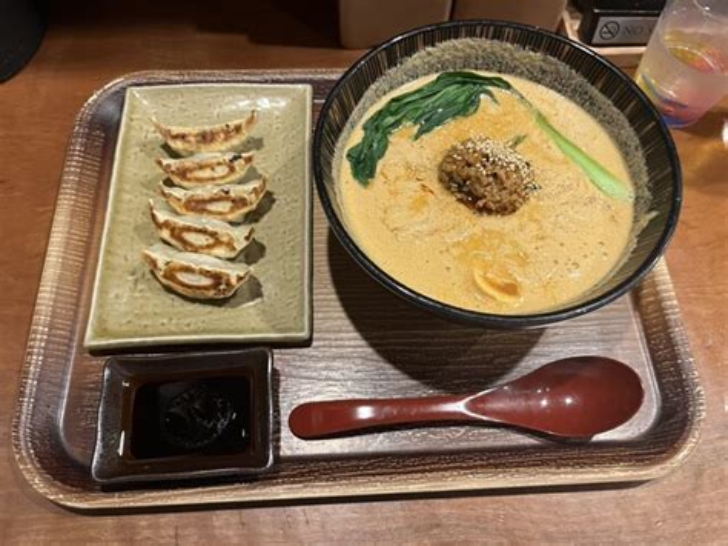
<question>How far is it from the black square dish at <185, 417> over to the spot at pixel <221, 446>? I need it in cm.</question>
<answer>2.8</answer>
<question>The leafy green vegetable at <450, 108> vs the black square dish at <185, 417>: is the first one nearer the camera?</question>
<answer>Nope.</answer>
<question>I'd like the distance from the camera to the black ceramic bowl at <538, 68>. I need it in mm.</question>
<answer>651</answer>
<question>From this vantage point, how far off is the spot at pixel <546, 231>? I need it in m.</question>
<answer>0.601</answer>
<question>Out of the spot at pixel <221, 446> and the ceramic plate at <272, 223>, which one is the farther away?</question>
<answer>ceramic plate at <272, 223></answer>
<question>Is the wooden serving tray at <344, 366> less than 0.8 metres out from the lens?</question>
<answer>Yep.</answer>
